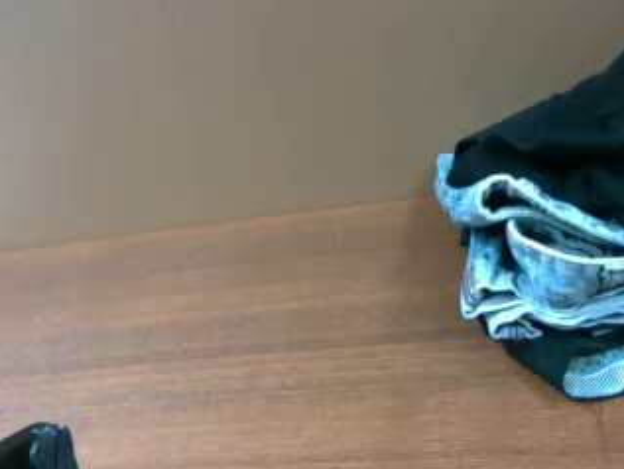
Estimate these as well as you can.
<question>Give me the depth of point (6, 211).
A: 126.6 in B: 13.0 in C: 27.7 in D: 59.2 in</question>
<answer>C</answer>
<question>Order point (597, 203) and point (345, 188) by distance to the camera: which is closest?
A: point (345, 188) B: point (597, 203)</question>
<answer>B</answer>
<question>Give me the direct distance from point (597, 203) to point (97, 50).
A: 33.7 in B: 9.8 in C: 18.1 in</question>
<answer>C</answer>
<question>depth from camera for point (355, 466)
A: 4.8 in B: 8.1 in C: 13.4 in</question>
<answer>C</answer>
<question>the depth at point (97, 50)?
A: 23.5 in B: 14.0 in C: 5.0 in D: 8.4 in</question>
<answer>A</answer>
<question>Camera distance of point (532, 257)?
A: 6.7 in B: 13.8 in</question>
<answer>B</answer>
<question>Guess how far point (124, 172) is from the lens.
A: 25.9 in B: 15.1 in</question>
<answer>A</answer>
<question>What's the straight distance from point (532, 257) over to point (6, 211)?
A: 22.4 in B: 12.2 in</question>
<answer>A</answer>
